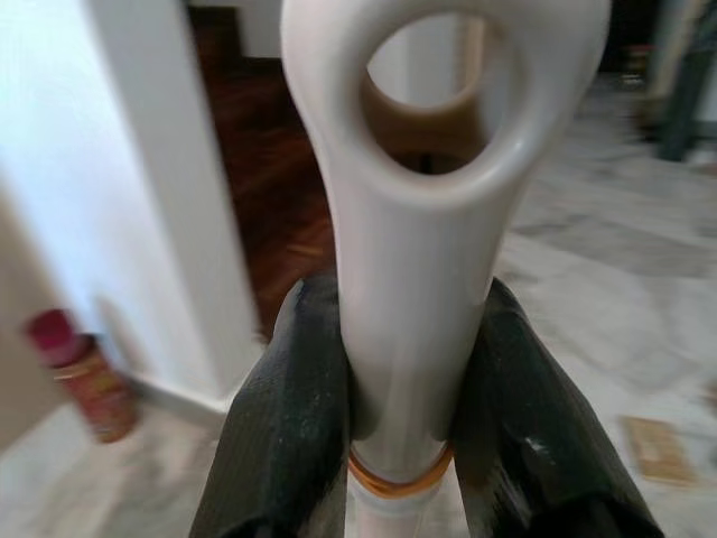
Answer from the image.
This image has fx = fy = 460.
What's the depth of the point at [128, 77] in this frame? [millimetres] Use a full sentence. From the lens, the point at [128, 77] is about 601 millimetres away.
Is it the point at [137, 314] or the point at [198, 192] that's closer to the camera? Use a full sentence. Of the two, the point at [137, 314] and the point at [198, 192], the one nearest the camera is the point at [198, 192].
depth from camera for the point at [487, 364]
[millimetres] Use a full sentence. The photo places the point at [487, 364] at a depth of 67 millimetres.
